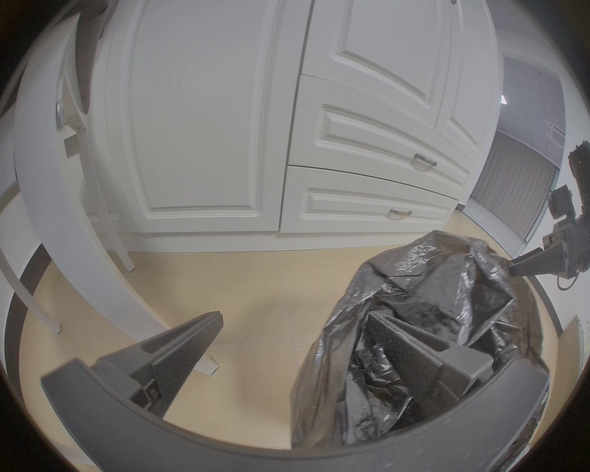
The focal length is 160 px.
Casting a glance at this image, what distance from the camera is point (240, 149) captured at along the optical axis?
0.914 feet

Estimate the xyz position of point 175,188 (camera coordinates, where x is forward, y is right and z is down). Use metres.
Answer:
(0.292, -0.264, -0.105)

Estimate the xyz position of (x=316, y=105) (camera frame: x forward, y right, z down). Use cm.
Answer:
(24.9, 4.1, -25.0)

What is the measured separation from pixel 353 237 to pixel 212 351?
49.8cm

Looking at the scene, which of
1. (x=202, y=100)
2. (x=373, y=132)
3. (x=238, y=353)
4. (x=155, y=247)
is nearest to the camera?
(x=202, y=100)

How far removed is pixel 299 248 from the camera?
49.7 cm

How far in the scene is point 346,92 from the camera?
238mm

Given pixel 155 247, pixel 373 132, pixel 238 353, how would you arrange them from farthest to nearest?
pixel 155 247
pixel 373 132
pixel 238 353

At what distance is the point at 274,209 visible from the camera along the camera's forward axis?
0.382 metres

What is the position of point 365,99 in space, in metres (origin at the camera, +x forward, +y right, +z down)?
(0.247, 0.146, -0.284)

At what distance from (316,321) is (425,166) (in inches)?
21.01

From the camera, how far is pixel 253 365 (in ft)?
0.797

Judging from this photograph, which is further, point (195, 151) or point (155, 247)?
point (155, 247)

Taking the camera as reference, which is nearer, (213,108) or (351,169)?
(213,108)

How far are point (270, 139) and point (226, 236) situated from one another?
269 mm

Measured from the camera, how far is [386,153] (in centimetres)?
33.5

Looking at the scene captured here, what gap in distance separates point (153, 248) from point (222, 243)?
225 mm

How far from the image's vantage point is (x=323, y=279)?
43.0 centimetres

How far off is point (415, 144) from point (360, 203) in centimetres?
23.0

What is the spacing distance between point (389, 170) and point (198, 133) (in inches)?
17.75

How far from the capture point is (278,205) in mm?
377

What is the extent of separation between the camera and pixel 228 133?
0.832ft

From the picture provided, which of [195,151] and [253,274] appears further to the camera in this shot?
[253,274]
